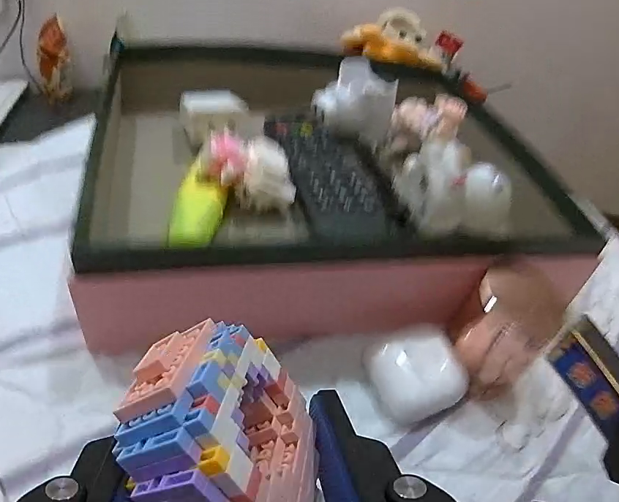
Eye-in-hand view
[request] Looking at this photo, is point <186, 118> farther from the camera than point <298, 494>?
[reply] Yes.
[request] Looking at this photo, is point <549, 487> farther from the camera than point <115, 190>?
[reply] No.
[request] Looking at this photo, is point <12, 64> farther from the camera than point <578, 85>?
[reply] No.
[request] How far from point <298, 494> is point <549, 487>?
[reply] 15.5 cm.
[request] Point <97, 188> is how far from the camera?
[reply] 18.7 cm.
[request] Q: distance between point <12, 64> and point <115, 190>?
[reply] 103.7 cm.
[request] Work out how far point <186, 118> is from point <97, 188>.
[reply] 11.7 cm.
